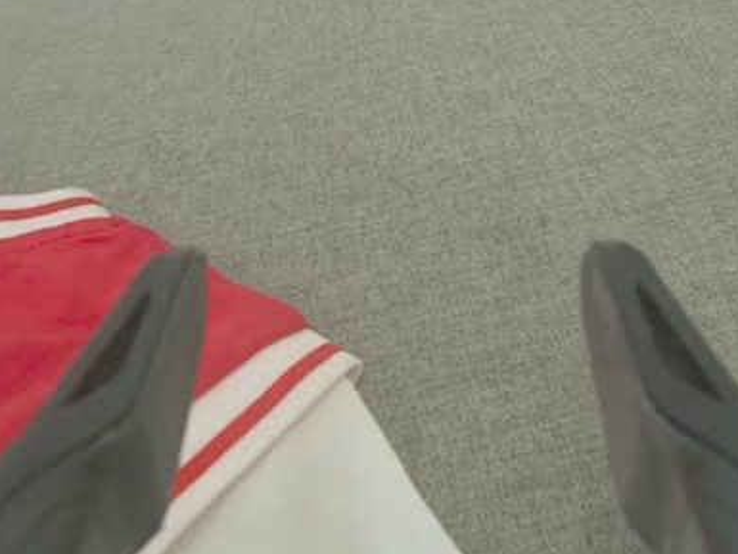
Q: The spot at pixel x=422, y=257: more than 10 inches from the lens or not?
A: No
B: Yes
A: A: No
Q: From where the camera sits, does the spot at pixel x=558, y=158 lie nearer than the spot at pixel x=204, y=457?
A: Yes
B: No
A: B: No
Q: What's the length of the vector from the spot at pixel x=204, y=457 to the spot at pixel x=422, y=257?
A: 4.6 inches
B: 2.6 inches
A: B: 2.6 inches
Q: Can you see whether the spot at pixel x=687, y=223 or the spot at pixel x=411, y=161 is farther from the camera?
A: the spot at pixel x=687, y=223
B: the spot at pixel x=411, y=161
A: B: the spot at pixel x=411, y=161
